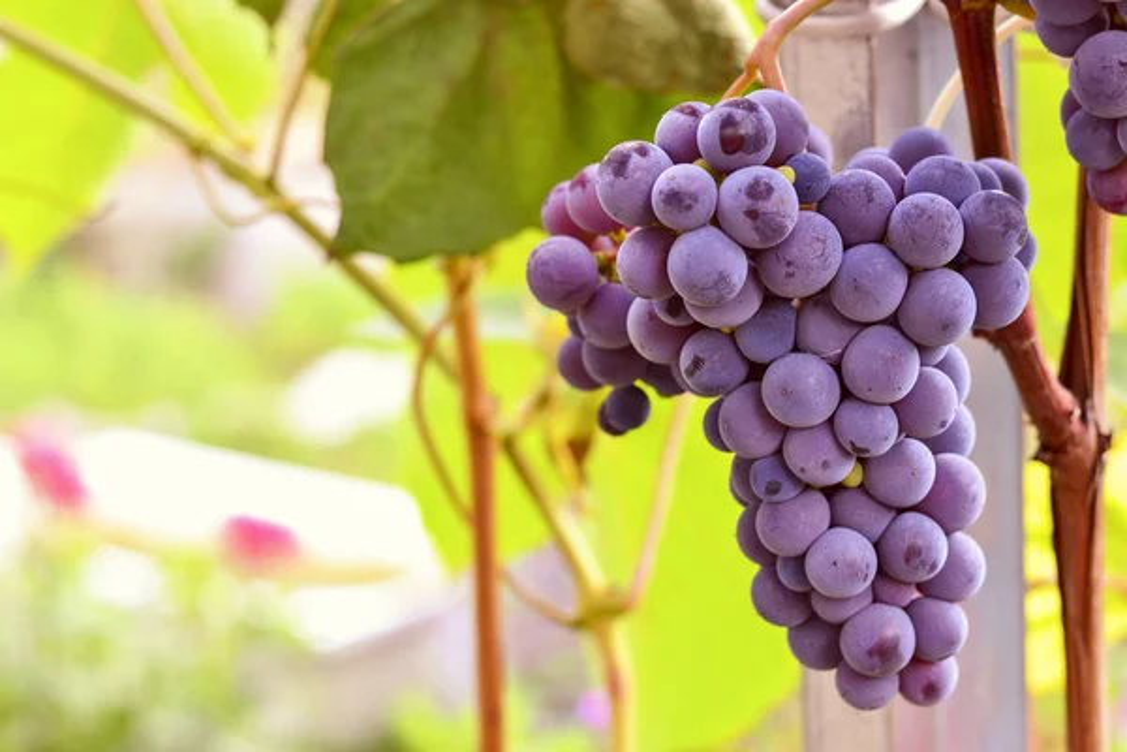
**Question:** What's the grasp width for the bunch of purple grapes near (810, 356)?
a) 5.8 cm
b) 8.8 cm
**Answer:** b

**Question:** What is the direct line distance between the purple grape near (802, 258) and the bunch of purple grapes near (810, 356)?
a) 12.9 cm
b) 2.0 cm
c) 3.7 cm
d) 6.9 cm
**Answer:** b

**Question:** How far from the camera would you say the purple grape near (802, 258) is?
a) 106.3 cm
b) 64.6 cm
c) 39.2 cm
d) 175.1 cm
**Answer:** c

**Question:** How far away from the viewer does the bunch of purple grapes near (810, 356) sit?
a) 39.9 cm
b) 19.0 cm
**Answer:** a

